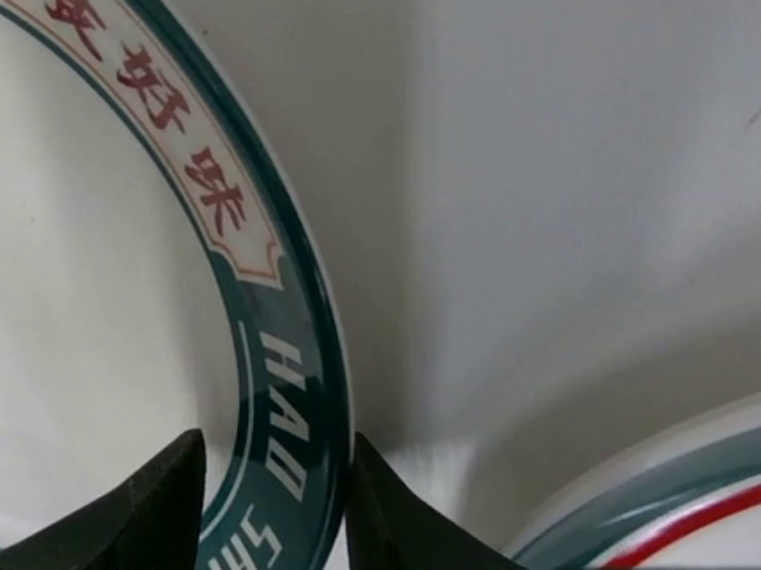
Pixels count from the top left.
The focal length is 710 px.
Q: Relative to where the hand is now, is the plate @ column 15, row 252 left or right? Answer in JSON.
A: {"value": "left"}
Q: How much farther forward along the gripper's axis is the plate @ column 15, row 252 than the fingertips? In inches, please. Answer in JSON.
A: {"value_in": 1.3}
